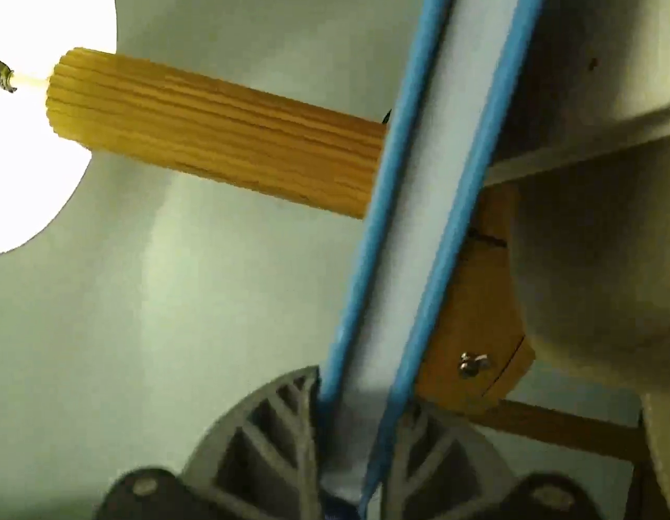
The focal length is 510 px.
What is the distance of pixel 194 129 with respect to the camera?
56.4 cm

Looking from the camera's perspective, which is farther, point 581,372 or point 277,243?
point 277,243

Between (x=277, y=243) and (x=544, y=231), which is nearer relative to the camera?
(x=544, y=231)

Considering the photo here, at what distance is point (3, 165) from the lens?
2.539 feet

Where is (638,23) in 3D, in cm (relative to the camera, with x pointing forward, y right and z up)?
(10.2, 6.6, 5.2)

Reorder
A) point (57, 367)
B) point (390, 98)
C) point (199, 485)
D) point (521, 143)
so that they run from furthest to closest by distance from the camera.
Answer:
point (390, 98)
point (57, 367)
point (521, 143)
point (199, 485)

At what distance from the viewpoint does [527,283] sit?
0.639ft

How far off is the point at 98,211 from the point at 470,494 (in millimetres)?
977

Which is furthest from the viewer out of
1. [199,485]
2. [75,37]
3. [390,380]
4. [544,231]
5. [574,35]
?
[75,37]

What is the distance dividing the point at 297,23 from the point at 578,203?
106.6cm

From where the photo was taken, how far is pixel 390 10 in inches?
44.30

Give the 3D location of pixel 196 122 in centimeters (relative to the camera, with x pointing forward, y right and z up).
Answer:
(56.3, -15.5, 15.4)

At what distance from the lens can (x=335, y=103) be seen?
104.5 centimetres

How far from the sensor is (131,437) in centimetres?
83.9

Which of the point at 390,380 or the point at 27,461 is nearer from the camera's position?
the point at 390,380

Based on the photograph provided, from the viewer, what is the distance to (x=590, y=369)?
17.8cm

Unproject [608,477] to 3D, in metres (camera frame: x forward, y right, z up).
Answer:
(0.922, 0.527, -0.422)

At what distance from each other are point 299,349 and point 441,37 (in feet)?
2.76

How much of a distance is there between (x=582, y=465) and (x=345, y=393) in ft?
3.30

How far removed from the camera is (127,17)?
104.6 centimetres

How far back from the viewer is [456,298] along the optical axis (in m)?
0.41

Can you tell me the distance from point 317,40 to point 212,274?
55.7 cm

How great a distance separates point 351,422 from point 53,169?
837mm
